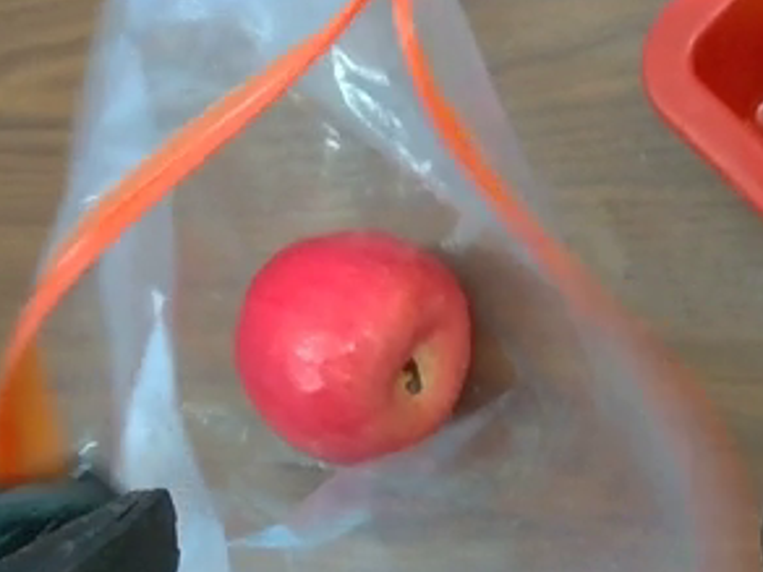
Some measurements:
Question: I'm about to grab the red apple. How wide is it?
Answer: 76 mm

